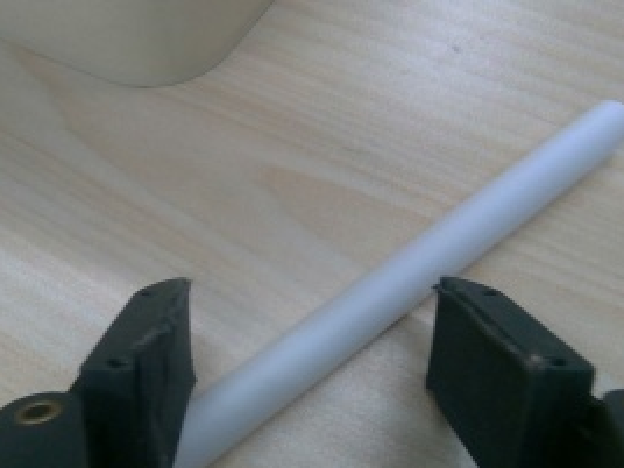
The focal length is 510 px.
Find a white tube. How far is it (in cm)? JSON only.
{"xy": [424, 254], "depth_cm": 11.5}
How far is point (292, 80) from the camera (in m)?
0.14
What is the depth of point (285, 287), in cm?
11.8
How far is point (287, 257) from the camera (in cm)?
12.1
